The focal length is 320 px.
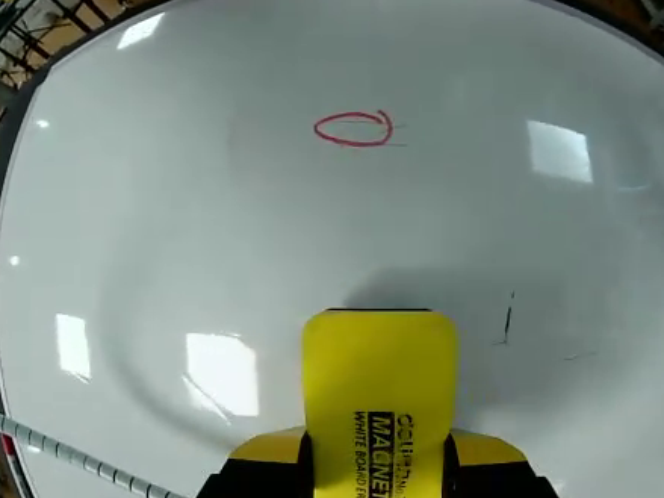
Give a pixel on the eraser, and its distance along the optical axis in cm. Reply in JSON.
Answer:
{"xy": [378, 432], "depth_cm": 8.4}

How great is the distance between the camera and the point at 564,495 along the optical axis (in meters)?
0.105

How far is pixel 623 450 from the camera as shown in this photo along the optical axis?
0.334 feet

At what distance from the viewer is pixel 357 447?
8.4 cm

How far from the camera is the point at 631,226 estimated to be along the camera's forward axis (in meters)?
0.122

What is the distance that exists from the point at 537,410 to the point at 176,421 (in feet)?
0.625

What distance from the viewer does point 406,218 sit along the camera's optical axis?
13.9 cm

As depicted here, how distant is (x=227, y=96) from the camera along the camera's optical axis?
0.162 m

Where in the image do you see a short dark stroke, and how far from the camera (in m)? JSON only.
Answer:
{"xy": [507, 318], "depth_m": 0.127}

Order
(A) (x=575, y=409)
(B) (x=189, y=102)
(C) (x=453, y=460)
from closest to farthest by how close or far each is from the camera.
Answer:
(C) (x=453, y=460) < (A) (x=575, y=409) < (B) (x=189, y=102)

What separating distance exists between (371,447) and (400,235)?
0.088 metres

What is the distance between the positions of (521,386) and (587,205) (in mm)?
102

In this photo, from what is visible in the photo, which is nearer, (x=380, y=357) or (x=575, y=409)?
(x=380, y=357)

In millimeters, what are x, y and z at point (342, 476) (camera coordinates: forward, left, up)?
(83, -1, -71)

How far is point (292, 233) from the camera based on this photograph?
144mm

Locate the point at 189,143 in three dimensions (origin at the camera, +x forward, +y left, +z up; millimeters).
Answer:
(160, 81, 61)

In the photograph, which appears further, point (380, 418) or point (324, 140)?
point (324, 140)

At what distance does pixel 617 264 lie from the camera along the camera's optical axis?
0.121 m

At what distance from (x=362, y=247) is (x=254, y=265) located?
0.164 feet
